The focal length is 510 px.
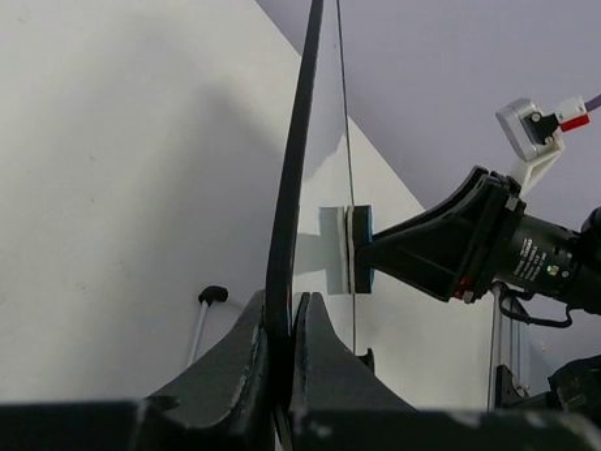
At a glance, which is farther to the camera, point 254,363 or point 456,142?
point 456,142

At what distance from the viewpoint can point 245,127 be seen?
56.3 centimetres

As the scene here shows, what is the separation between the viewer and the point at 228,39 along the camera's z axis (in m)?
0.648

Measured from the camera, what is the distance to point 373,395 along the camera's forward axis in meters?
0.078

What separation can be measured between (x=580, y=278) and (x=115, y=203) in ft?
1.118

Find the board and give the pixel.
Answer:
[303, 147]

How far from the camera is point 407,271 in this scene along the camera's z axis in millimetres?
400

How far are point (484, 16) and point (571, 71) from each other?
14.5 centimetres

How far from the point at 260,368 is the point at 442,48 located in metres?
0.765

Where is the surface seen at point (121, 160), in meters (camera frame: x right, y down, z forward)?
(-0.139, -0.050, 0.403)

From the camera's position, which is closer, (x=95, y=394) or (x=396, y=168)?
(x=95, y=394)

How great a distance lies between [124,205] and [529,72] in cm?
61.8

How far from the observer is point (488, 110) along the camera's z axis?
0.778 m

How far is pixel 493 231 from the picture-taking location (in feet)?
1.197

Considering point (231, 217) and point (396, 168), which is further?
point (396, 168)

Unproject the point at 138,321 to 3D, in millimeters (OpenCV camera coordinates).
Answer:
(-106, 63, 335)

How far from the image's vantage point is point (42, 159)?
1.150ft

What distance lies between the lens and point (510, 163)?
0.796 meters
